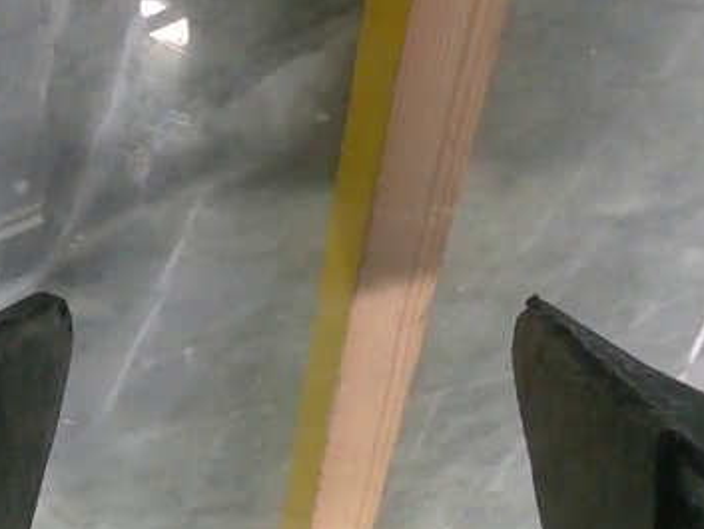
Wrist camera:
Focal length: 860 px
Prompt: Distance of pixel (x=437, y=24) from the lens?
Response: 14.4 cm

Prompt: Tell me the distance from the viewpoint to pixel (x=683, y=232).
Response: 19.0 cm

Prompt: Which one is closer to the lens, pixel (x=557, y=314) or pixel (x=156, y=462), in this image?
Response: pixel (x=557, y=314)

